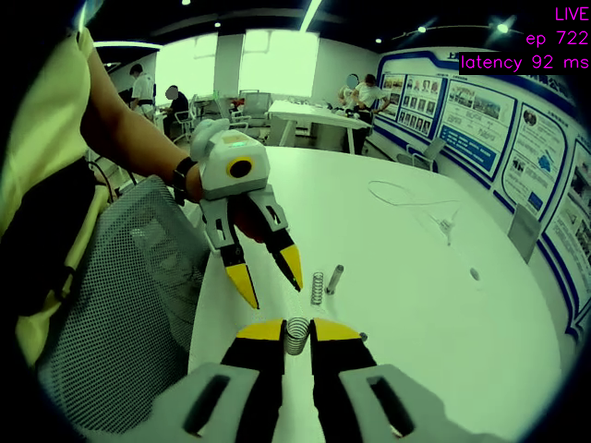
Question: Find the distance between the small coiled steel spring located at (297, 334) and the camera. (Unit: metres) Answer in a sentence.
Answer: The small coiled steel spring located at (297, 334) is at a depth of 0.11 m.

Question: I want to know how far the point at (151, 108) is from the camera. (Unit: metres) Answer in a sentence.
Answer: The z-distance from the camera to the point at (151, 108) is 2.61 m.

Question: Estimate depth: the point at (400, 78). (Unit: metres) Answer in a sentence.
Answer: The z-distance from the camera to the point at (400, 78) is 2.57 m.

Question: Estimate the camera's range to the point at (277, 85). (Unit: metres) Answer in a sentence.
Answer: The point at (277, 85) sits 3.48 m from the camera.

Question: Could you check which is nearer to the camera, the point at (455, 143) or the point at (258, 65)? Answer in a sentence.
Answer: Comparing the point at (455, 143) with the point at (258, 65), the nearer to the camera is the point at (455, 143).

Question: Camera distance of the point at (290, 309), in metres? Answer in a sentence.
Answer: Seen from the camera, the point at (290, 309) lies at a depth of 0.26 m.

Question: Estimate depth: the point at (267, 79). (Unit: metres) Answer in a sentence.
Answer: The range from the camera to the point at (267, 79) is 3.36 m.

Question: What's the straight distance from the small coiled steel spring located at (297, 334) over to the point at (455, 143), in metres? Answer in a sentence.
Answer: The distance from the small coiled steel spring located at (297, 334) to the point at (455, 143) is 2.88 m.

